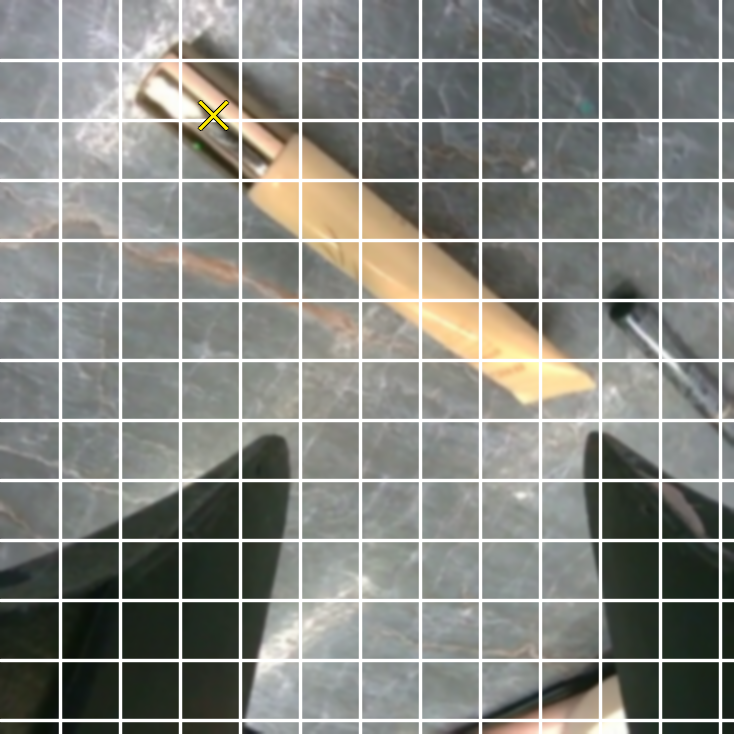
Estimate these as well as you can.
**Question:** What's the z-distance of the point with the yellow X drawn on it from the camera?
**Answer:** Roughly 13.8 centimeters.

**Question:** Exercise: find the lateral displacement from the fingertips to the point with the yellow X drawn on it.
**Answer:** Left 4.5 centimeters.

